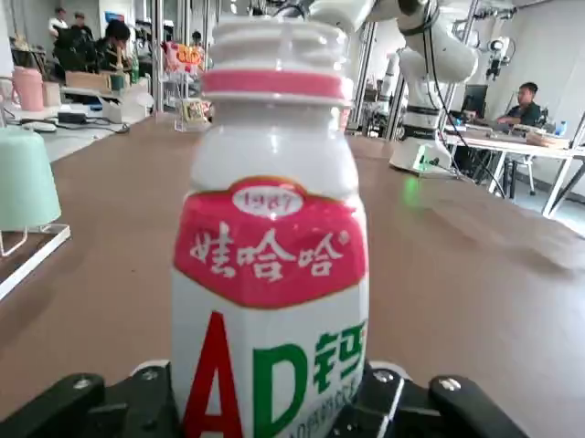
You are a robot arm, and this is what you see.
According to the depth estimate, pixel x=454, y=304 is forty-five centimetres from the camera.
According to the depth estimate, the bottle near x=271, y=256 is eight centimetres from the camera.
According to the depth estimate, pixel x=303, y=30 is eight centimetres from the camera.
